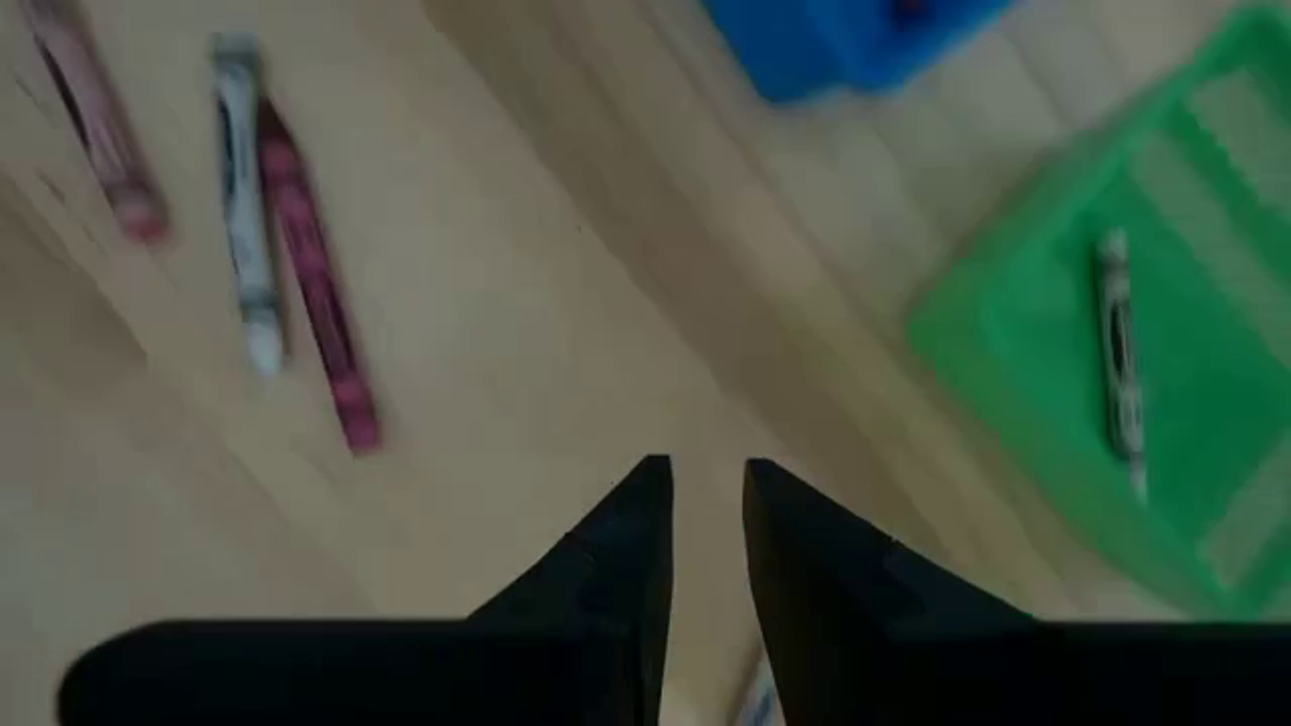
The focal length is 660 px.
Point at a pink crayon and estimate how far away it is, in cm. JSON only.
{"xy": [289, 192], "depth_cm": 16.4}
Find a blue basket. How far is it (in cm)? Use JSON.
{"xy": [809, 43], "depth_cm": 14.2}
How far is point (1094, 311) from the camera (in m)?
0.21
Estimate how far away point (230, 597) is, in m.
0.17
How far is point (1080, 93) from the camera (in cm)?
21.3
